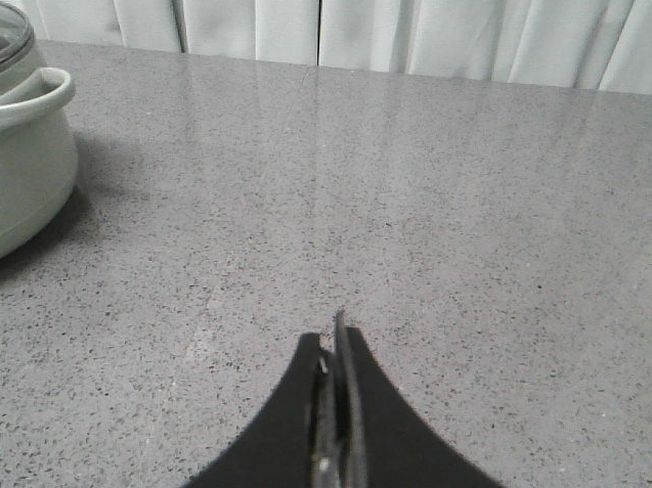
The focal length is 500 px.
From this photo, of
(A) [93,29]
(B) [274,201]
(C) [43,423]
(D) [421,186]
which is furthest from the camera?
(A) [93,29]

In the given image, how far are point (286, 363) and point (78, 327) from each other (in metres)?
0.137

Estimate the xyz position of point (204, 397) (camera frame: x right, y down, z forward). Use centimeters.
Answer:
(-7.0, 8.8, 29.3)

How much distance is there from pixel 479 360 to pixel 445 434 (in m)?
0.060

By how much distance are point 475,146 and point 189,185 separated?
304 mm

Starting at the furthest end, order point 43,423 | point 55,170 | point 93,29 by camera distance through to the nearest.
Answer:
point 93,29
point 55,170
point 43,423

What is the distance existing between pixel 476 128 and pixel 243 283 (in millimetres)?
356

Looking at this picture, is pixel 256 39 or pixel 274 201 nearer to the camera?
pixel 274 201

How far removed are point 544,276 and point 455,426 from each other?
157 mm

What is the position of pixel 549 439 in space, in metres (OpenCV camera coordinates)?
(0.123, 0.108, 0.284)

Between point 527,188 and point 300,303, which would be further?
point 527,188

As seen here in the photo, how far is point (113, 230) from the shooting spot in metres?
0.405

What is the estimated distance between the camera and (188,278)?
36.7cm

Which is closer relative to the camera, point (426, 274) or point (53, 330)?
point (53, 330)

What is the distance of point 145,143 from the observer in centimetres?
51.7

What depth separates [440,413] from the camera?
29.3 centimetres

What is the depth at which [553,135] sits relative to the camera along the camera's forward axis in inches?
22.66

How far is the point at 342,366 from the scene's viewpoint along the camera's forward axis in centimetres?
9.5

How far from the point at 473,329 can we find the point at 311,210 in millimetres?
173

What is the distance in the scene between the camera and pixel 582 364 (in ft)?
1.068

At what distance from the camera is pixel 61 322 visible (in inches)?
13.02

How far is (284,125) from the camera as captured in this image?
565 millimetres

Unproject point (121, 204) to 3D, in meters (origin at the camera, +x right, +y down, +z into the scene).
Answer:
(-0.176, -0.034, 0.434)
